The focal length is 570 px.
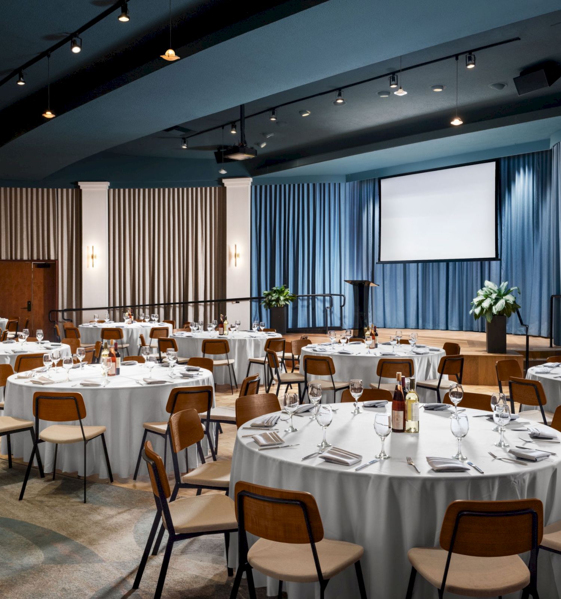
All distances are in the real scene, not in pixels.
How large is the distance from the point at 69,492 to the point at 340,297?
34.3 feet

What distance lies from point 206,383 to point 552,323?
6479 millimetres

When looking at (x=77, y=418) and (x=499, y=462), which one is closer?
(x=499, y=462)

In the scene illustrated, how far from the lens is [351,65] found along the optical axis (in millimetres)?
6621

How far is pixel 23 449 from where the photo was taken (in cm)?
485

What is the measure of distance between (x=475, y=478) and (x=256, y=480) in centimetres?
103

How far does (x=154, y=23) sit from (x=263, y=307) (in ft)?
26.3

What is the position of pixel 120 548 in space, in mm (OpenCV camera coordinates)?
(-956, 1484, 3379)

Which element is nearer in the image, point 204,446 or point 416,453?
point 416,453

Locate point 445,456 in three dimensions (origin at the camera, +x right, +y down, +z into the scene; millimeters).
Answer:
(778, 741, 2672)

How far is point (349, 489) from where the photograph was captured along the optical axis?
2.49 meters

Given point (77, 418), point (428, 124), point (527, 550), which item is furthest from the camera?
point (428, 124)

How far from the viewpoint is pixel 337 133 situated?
39.2ft

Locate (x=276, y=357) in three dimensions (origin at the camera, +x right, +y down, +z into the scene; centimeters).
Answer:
(-5, 68, 666)

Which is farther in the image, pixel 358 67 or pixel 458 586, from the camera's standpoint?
pixel 358 67

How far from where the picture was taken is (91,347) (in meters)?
7.77

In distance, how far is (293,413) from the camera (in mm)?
3531

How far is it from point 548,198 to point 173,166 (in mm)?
8473

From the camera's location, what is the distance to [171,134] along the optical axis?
1169 cm

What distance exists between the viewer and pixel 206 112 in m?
8.40

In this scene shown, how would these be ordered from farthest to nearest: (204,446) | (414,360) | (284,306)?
(284,306) > (414,360) > (204,446)

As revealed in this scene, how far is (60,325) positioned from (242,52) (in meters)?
9.47

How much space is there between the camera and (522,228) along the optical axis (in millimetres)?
11414
